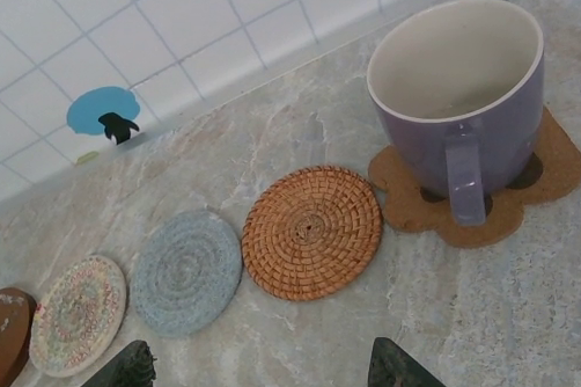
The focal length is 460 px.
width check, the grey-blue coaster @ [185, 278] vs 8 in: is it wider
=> no
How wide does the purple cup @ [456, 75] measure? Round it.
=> 3 in
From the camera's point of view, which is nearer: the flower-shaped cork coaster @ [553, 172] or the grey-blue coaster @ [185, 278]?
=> the flower-shaped cork coaster
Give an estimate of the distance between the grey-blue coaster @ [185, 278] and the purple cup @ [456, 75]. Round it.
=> 10 in
